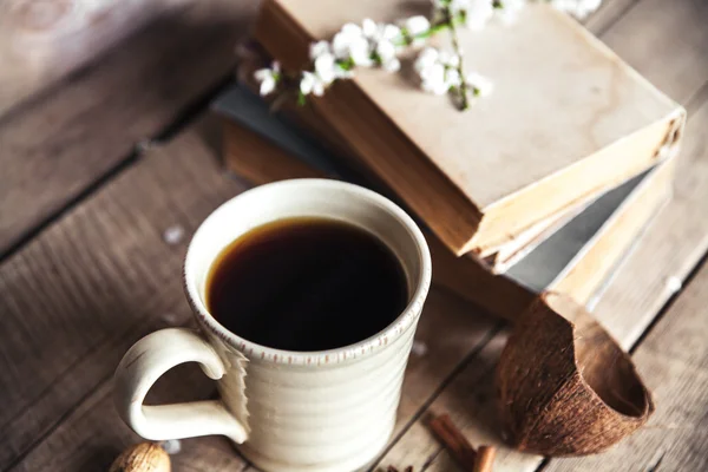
Query: Guess how far the black coffee in mug is from the lens. Measure in cm. Just the number.
Result: 47.9
Query: Identify whichever of the cinnamon stick at (454,441) and the mug rim lies farther from the camera.
Result: cinnamon stick
Query: Determine the physical width of the mug handle. Measure in cm. Just the number.
Result: 4.1
Query: Is the brown coconut husk small enough across to fit a 10 centimeters opening?
Result: Yes.
Query: Please estimate the real-world length of the black coffee in mug, taking its longest visible dimension. Measure in cm. Just the number.
Result: 7.9
Query: check: width of the mug rim < 20 centimeters?
Result: Yes.
